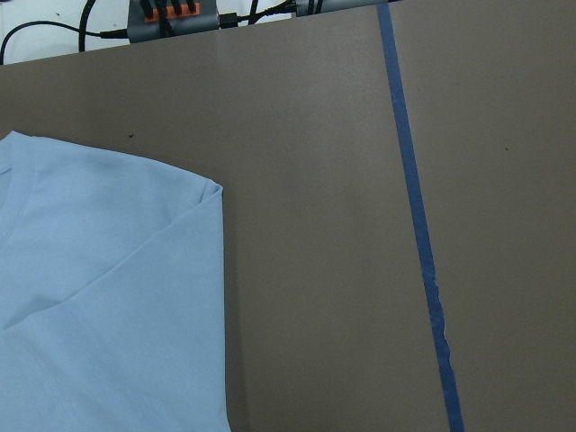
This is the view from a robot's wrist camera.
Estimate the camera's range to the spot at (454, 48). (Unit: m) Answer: 0.339 metres
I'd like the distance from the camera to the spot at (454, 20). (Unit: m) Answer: 0.343 metres
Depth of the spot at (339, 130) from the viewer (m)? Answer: 0.333 metres
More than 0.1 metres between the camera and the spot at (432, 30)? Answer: yes
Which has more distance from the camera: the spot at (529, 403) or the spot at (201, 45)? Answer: the spot at (201, 45)
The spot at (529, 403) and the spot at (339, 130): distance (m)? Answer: 0.245 metres
